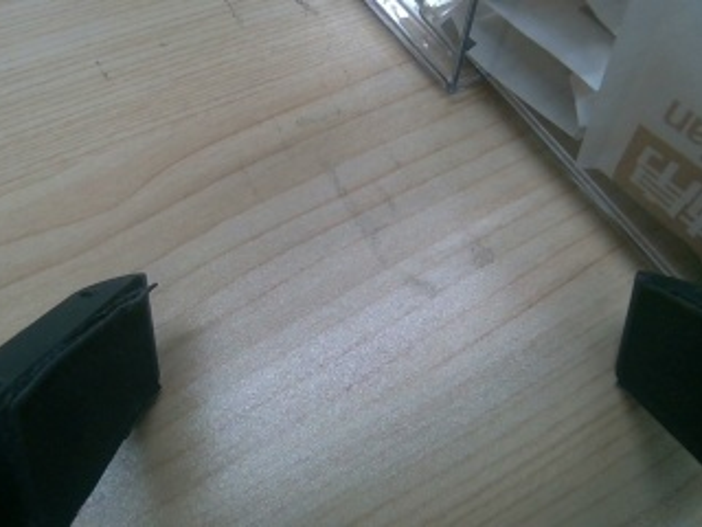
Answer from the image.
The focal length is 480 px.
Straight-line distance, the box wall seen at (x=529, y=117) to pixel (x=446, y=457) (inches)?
3.5
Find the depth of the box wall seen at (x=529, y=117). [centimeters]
13.0
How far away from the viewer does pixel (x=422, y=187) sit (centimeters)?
12.3
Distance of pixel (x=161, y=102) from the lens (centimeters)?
13.1
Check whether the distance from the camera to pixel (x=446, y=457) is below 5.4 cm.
no
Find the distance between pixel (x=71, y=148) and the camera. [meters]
0.124
